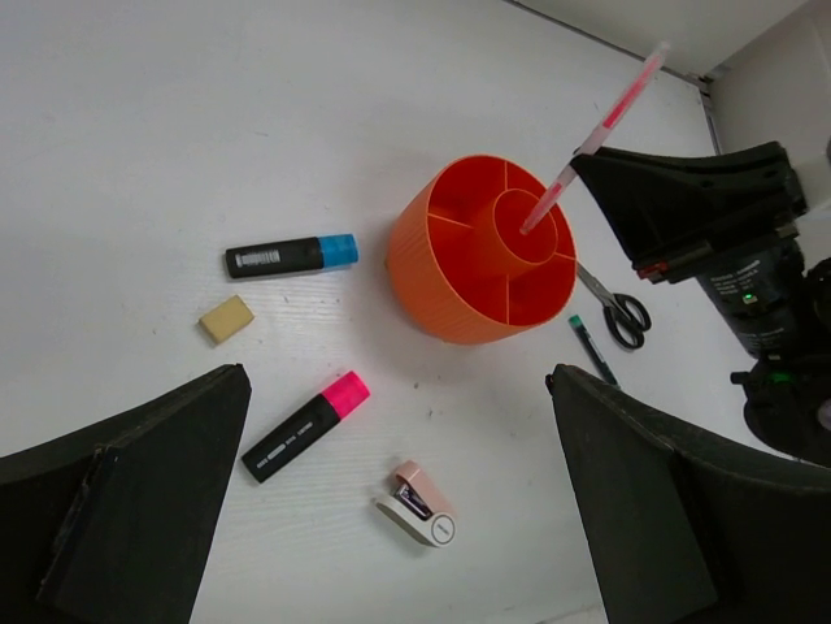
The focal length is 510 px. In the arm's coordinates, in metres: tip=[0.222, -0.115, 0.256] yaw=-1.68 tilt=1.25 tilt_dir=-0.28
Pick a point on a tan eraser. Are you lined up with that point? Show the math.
Tan eraser: pixel (231, 315)
Where the gripper would land if lowered straight down: (254, 441)
Gap right in the image ≈ -0.025 m
Gap up in the image ≈ 0.088 m
Image right, in the arm's axes = (cos(yaw), sin(yaw)) = (cos(-1.68), sin(-1.68)) = (-0.109, -0.994)
Image up, in the arm's axes = (-sin(yaw), cos(yaw)) = (0.994, -0.109)
Move = gap right * image right + gap up * image up = -0.025 * (-0.109, -0.994) + 0.088 * (0.994, -0.109) = (0.090, 0.015) m
Goal = tip + move = (0.222, -0.115) + (0.090, 0.015) = (0.312, -0.100) m
Length of the move = sqrt(0.090^2 + 0.015^2) = 0.091 m
Lined up (within 0.02 m)? 0.091 >= 0.02, so no
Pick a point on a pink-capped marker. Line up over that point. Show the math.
Pink-capped marker: pixel (307, 425)
Where the gripper would land if lowered straight down: (254, 441)
Gap right in the image ≈ 0.036 m
Gap up in the image ≈ 0.012 m
Image right, in the arm's axes = (cos(yaw), sin(yaw)) = (cos(-1.68), sin(-1.68)) = (-0.109, -0.994)
Image up, in the arm's axes = (-sin(yaw), cos(yaw)) = (0.994, -0.109)
Move = gap right * image right + gap up * image up = 0.036 * (-0.109, -0.994) + 0.012 * (0.994, -0.109) = (0.008, -0.037) m
Goal = tip + move = (0.222, -0.115) + (0.008, -0.037) = (0.230, -0.152) m
Length of the move = sqrt(0.008^2 + (-0.037)^2) = 0.038 m
Lined up already (within 0.02 m)? 0.038 >= 0.02, so no
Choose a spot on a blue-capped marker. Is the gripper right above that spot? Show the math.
Blue-capped marker: pixel (321, 252)
Where the gripper would land if lowered straight down: (254, 441)
Gap right in the image ≈ 0.037 m
Gap up in the image ≈ 0.149 m
Image right, in the arm's axes = (cos(yaw), sin(yaw)) = (cos(-1.68), sin(-1.68)) = (-0.109, -0.994)
Image up, in the arm's axes = (-sin(yaw), cos(yaw)) = (0.994, -0.109)
Move = gap right * image right + gap up * image up = 0.037 * (-0.109, -0.994) + 0.149 * (0.994, -0.109) = (0.144, -0.053) m
Goal = tip + move = (0.222, -0.115) + (0.144, -0.053) = (0.366, -0.168) m
Length of the move = sqrt(0.144^2 + (-0.053)^2) = 0.153 m
Lined up (within 0.02 m)? 0.153 >= 0.02, so no
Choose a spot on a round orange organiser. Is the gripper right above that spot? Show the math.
Round orange organiser: pixel (477, 282)
Where the gripper would land if lowered straight down: (254, 441)
Gap right in the image ≈ 0.151 m
Gap up in the image ≈ 0.124 m
Image right, in the arm's axes = (cos(yaw), sin(yaw)) = (cos(-1.68), sin(-1.68)) = (-0.109, -0.994)
Image up, in the arm's axes = (-sin(yaw), cos(yaw)) = (0.994, -0.109)
Move = gap right * image right + gap up * image up = 0.151 * (-0.109, -0.994) + 0.124 * (0.994, -0.109) = (0.107, -0.164) m
Goal = tip + move = (0.222, -0.115) + (0.107, -0.164) = (0.329, -0.279) m
Length of the move = sqrt(0.107^2 + (-0.164)^2) = 0.196 m
Lined up (within 0.02 m)? 0.196 >= 0.02, so no
